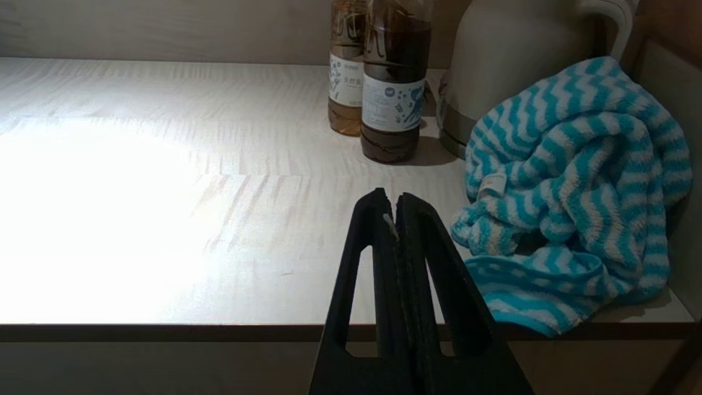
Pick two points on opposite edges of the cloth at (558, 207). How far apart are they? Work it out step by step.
True size ≈ 17.6 cm
Edges: (470, 250), (686, 145)
Size in the image = √((686 − 470)² + (250 − 145)²) = 240 px
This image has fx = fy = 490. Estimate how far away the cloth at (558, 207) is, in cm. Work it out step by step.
Distance from the camera = focal length × true size ÷ size in the image = 490 × 17.6 ÷ 240 = 35.9 cm
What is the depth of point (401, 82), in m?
0.470
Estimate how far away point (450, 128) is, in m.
0.544
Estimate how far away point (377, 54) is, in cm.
46.0
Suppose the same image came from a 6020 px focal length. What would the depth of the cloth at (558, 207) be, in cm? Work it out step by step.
Distance from the camera = focal length × true size ÷ size in the image = 6020 × 17.6 ÷ 240 = 441.5 cm
